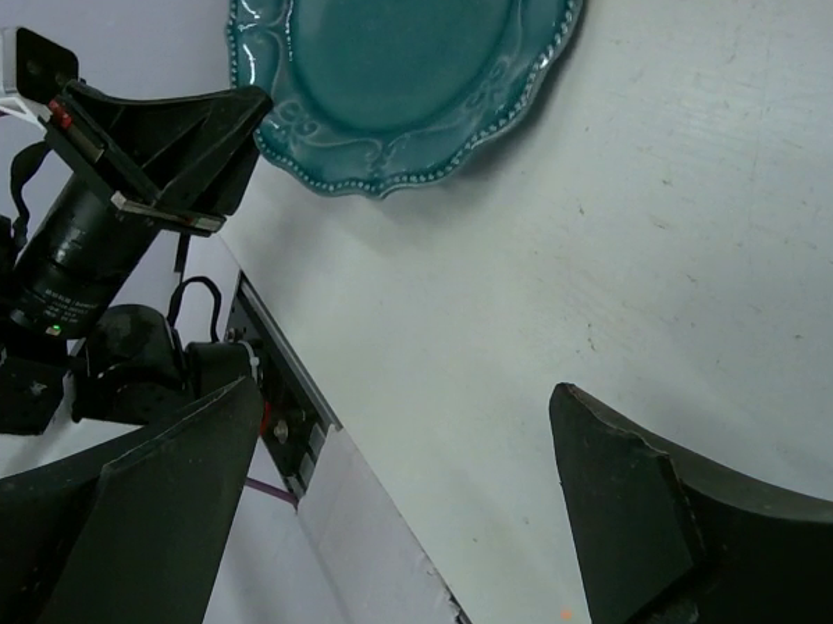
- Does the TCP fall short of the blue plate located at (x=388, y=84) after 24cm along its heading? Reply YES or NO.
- NO
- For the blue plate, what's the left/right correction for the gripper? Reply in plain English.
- Measured sideways from the fingers, the position of the blue plate is 1.5cm to the left.
